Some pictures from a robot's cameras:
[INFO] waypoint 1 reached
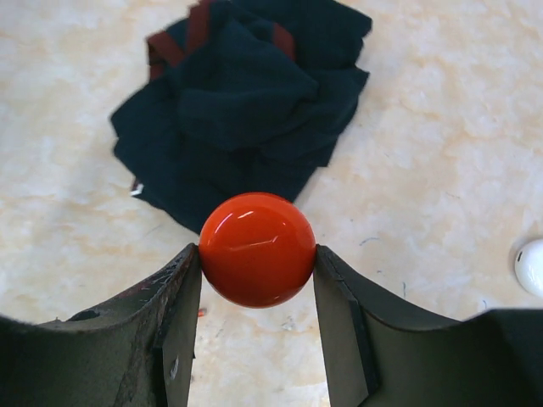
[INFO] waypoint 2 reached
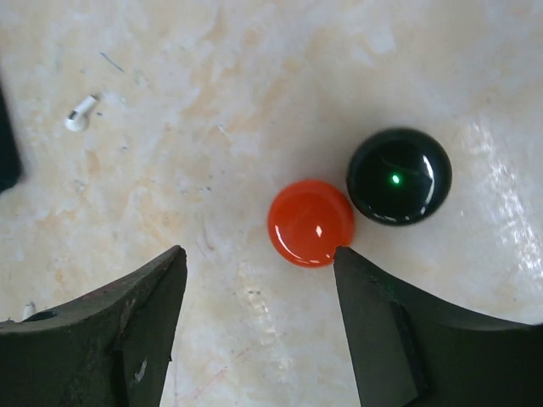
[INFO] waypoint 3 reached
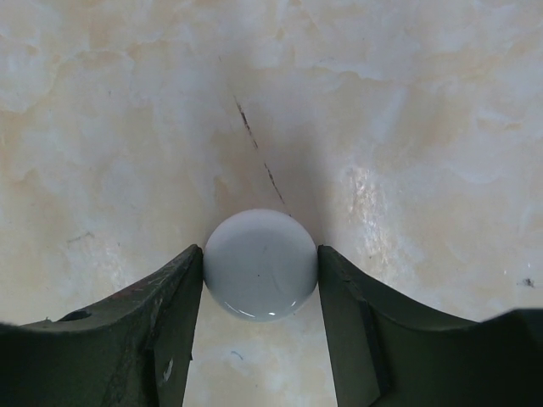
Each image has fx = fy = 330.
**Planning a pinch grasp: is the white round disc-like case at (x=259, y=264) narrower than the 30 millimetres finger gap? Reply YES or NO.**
NO

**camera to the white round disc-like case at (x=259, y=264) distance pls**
around 131 millimetres

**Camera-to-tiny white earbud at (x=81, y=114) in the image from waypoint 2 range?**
around 243 millimetres

